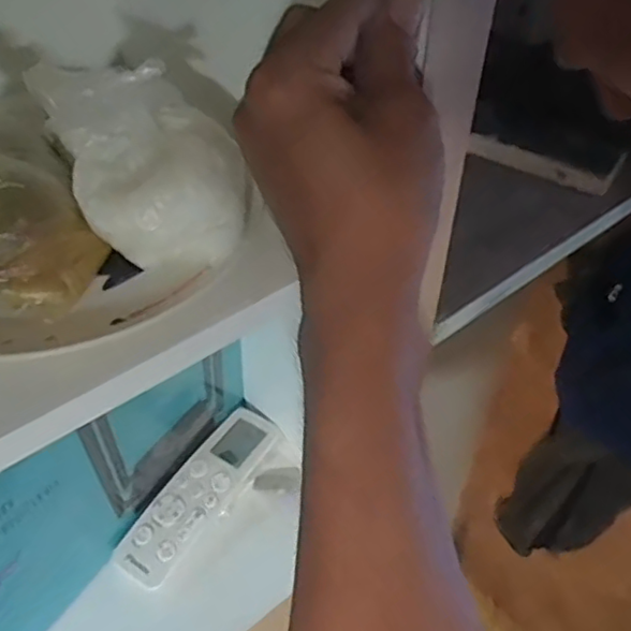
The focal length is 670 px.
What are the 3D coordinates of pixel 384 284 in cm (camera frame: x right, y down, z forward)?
(2.5, -1.1, 23.8)

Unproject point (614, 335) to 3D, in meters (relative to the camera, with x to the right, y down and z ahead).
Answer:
(0.488, 0.032, 1.086)

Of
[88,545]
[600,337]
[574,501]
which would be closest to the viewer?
[88,545]

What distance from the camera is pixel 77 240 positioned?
1.031ft

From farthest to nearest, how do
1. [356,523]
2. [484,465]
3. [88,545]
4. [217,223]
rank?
[484,465], [88,545], [217,223], [356,523]

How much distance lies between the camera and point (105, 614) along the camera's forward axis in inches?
21.65

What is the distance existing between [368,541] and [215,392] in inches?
15.78

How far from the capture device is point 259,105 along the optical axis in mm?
229

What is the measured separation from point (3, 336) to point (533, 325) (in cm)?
136.9

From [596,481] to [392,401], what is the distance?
1.435 metres

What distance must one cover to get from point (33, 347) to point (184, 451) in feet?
1.046

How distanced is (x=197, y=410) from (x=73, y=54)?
303 mm

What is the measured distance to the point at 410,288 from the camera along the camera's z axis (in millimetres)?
242

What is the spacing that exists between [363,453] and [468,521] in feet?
6.851

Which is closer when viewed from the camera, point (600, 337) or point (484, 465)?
point (600, 337)

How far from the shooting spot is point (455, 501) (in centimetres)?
213.8

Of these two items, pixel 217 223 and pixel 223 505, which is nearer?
pixel 217 223

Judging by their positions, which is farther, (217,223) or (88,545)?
(88,545)

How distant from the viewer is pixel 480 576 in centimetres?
222.0

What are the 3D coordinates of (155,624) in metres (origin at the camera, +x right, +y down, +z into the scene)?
(-0.137, 0.263, 0.568)

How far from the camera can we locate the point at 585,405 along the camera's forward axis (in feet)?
3.963

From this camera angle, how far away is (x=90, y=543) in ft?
1.791

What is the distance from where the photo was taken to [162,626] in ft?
1.865
